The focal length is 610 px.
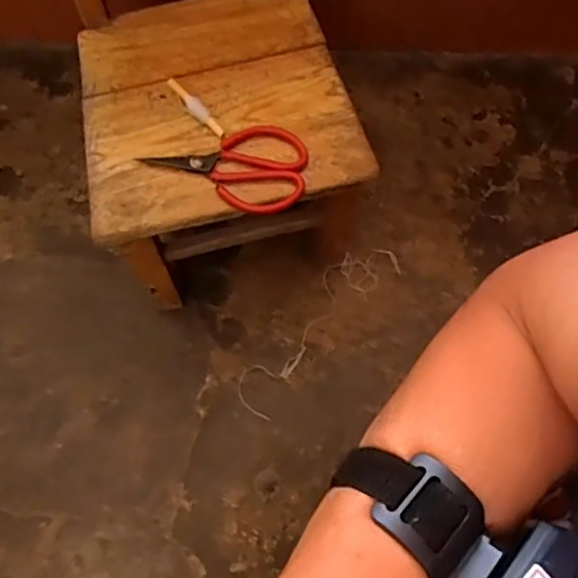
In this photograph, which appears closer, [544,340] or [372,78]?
[544,340]

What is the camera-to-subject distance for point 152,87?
24.09 inches

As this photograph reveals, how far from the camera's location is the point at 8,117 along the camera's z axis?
2.958ft

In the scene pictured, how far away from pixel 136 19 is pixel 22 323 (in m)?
0.402

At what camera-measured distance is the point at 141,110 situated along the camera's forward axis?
0.606m

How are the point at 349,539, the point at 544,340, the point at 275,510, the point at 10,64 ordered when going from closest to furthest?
the point at 349,539, the point at 544,340, the point at 275,510, the point at 10,64

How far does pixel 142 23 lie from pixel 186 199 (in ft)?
0.667

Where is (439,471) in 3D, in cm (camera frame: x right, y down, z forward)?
(6.0, 7.3, 24.6)

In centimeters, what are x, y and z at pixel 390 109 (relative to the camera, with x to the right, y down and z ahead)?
(14.8, -26.2, 89.6)

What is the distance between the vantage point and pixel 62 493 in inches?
28.70

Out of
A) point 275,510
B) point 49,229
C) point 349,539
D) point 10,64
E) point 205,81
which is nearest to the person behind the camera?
point 349,539

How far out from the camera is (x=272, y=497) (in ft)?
2.386

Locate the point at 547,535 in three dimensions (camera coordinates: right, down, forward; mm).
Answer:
(108, 102, 255)

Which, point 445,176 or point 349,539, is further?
point 445,176

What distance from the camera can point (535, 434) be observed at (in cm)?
25.9

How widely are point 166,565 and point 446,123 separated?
69.8 centimetres

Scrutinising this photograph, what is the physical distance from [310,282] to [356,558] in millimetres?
597

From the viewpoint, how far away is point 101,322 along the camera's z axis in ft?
2.561

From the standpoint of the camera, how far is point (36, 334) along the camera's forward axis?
781 millimetres

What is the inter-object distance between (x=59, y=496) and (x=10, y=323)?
0.226 meters

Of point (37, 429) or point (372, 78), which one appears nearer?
point (37, 429)

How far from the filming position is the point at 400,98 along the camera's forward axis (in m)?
0.910

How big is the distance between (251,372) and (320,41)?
39.7cm
